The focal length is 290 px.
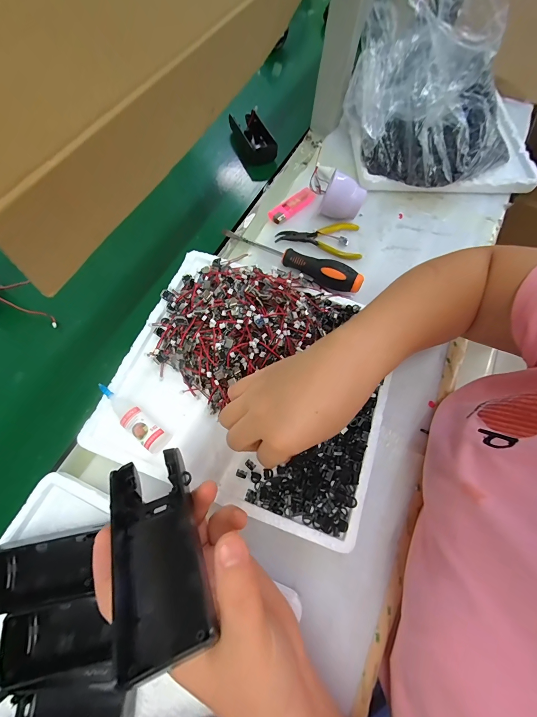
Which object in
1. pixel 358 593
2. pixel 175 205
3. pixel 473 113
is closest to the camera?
pixel 358 593

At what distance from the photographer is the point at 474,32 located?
37.6cm

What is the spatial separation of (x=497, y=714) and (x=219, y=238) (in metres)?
0.946

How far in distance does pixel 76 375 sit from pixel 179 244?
438 millimetres

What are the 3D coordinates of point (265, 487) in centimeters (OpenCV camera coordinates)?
(-0.3, 12.1, 27.5)

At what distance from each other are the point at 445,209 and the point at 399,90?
173mm

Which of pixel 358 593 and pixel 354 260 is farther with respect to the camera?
pixel 354 260

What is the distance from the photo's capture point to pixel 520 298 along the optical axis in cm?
23.3

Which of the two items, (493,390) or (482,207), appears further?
(482,207)

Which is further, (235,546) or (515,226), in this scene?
(515,226)

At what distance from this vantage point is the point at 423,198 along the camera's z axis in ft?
1.480

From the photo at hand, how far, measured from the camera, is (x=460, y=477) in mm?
210

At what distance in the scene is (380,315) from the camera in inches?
10.02

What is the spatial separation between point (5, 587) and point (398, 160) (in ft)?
2.074

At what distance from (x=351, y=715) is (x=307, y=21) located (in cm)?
113.0

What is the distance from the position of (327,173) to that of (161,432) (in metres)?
0.436

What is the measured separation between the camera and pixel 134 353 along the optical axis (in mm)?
318

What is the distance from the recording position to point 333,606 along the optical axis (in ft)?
0.849

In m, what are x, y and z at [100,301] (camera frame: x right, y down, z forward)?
(-0.429, -0.146, 0.748)

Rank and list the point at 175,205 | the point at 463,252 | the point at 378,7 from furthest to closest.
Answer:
the point at 175,205
the point at 378,7
the point at 463,252

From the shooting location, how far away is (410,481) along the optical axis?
0.301m

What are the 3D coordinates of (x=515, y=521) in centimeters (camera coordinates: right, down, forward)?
(14.8, 9.8, 17.5)

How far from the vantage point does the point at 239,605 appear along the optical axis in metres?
0.139
